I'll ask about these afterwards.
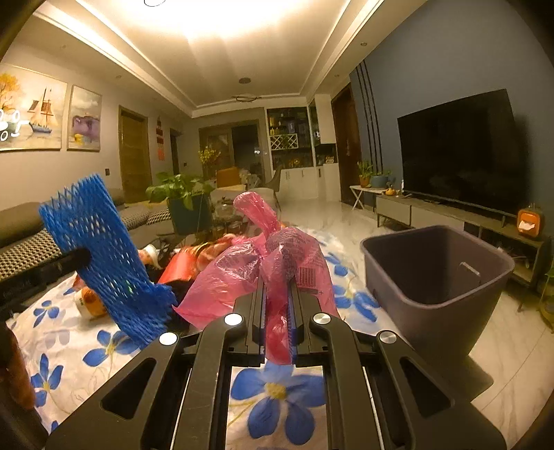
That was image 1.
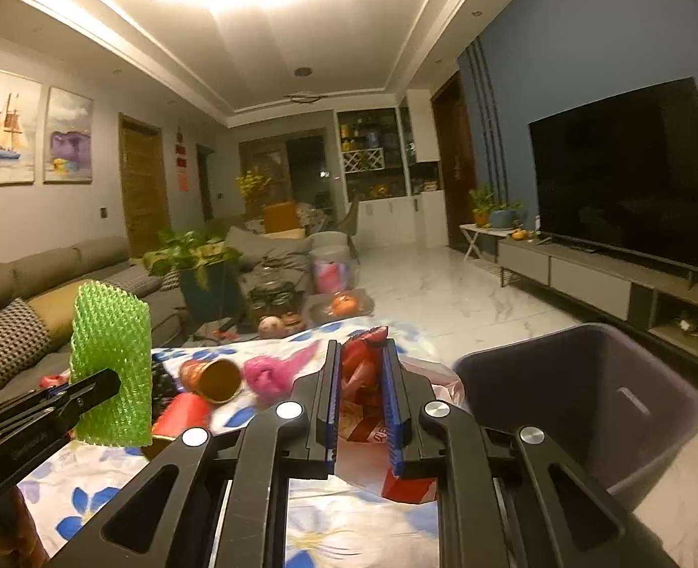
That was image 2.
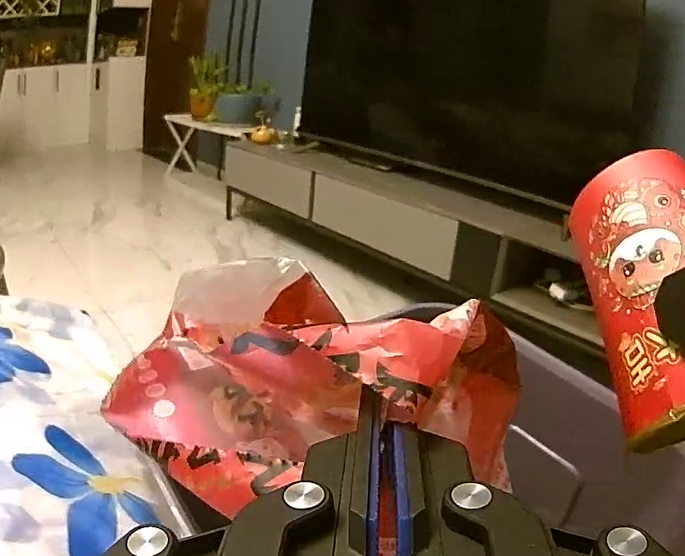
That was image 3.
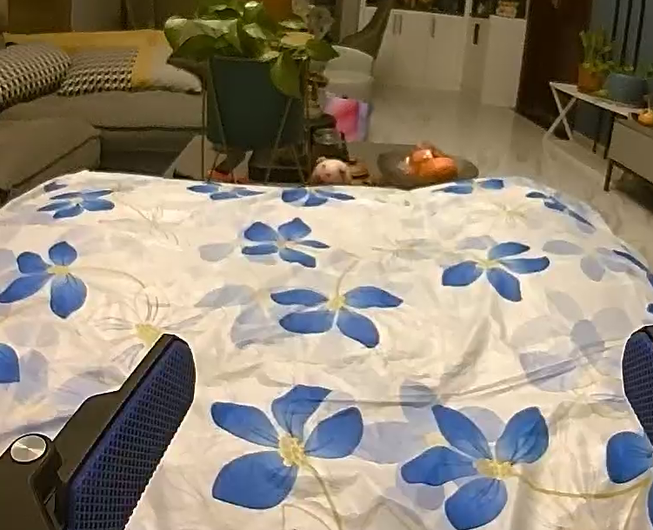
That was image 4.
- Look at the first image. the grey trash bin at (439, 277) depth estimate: 0.35 m.
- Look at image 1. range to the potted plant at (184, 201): 0.72 m.
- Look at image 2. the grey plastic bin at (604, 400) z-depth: 0.28 m.
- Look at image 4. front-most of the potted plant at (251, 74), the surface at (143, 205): The surface at (143, 205).
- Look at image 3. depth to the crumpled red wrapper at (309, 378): 0.12 m.
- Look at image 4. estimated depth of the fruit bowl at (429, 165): 1.08 m.
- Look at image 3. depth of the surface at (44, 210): 2.42 m.
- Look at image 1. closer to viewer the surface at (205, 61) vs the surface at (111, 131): The surface at (111, 131).
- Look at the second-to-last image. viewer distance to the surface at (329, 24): 1.95 m.
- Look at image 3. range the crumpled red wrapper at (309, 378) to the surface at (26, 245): 2.34 m.
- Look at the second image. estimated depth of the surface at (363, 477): 0.12 m.
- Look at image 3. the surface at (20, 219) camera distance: 2.27 m.
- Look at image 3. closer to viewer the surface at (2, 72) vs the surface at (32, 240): The surface at (32, 240).
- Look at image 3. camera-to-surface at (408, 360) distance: 0.11 m.
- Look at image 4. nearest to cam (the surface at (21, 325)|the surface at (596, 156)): The surface at (21, 325).
